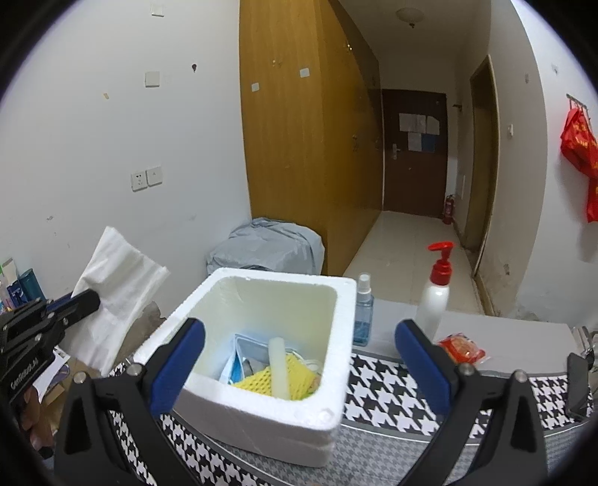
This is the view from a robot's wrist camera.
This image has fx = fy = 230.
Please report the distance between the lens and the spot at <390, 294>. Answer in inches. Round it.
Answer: 65 inches
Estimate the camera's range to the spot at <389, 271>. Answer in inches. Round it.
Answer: 77 inches
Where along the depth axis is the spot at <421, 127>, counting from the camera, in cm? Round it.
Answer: 274 centimeters
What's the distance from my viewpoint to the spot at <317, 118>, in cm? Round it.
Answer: 114 centimeters
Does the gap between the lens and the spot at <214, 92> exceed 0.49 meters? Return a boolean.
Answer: true
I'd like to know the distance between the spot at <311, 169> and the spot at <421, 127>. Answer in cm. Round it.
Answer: 270 centimeters
